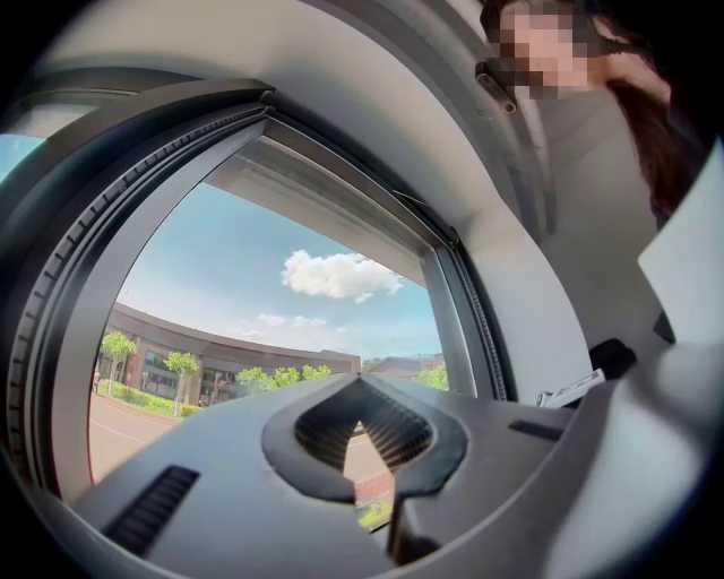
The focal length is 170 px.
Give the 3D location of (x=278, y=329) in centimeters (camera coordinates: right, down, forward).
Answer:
(-15.6, 8.5, 33.0)

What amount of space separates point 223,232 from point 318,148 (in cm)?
30.8

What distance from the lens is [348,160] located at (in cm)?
36.5

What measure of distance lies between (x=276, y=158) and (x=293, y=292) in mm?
367

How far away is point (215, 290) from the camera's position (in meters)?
0.27

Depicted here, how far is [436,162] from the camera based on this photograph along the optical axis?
46.8 centimetres

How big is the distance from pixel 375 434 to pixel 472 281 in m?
0.69

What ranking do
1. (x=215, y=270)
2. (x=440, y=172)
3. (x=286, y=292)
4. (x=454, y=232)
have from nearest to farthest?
1. (x=215, y=270)
2. (x=286, y=292)
3. (x=440, y=172)
4. (x=454, y=232)

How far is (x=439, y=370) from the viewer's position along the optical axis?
568mm

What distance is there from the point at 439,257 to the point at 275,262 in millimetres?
654

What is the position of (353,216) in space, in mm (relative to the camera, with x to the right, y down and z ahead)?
(-4, -235, 529)

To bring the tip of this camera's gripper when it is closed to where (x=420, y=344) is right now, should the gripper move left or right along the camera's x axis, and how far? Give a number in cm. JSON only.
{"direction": "right", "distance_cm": 21.9}

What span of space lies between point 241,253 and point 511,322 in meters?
0.80

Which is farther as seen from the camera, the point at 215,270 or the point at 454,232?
the point at 454,232

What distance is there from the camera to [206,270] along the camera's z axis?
0.26 metres

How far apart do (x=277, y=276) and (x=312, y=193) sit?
0.27 m

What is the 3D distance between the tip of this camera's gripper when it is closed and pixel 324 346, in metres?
0.29

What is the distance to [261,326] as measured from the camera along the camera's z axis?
31.2cm

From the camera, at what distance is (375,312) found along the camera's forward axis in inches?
19.22

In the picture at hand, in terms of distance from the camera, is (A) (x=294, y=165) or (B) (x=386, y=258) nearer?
(A) (x=294, y=165)

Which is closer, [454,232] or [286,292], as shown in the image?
[286,292]

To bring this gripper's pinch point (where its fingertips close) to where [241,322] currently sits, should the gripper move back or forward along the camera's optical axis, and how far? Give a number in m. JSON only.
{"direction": "forward", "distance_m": 0.180}

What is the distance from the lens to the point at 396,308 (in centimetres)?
54.0

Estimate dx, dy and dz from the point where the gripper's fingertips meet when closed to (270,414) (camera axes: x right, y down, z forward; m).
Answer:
(-0.041, -0.003, -0.055)

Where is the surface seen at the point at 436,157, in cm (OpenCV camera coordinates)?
(27.1, -43.7, 45.4)

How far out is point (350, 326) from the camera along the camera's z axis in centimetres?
43.2

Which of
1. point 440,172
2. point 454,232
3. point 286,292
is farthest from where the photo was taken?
point 454,232
